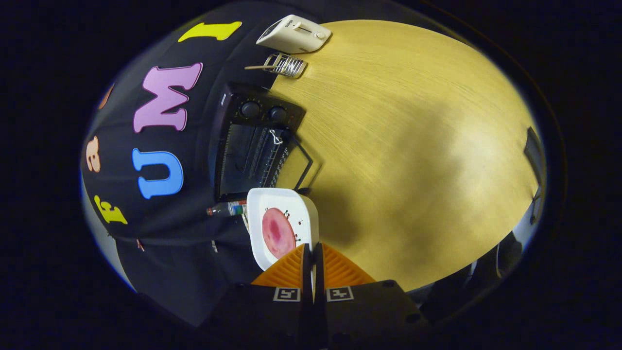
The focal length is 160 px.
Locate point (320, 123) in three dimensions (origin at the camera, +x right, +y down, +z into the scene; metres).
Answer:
(0.009, -0.119, 0.283)

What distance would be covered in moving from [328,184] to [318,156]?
62mm

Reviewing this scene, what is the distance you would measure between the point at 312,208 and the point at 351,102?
0.20 meters

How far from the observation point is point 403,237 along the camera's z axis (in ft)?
0.56

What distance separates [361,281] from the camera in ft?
0.23

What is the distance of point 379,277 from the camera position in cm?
19.2

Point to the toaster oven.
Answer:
(252,146)

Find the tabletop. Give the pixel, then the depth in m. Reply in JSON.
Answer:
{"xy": [413, 146], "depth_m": 0.159}

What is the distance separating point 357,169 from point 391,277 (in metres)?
0.21

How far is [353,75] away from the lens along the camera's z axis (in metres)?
0.21

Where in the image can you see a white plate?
(272,199)

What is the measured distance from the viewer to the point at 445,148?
127 millimetres

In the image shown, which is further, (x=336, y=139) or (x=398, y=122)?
(x=336, y=139)

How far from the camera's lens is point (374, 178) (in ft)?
0.68

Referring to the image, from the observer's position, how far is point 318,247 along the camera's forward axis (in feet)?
0.41

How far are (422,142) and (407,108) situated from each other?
5.5 cm

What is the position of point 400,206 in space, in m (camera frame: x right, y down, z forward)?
(0.110, 0.043, 0.178)

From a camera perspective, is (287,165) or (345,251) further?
(287,165)

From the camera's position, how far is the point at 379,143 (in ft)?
0.64
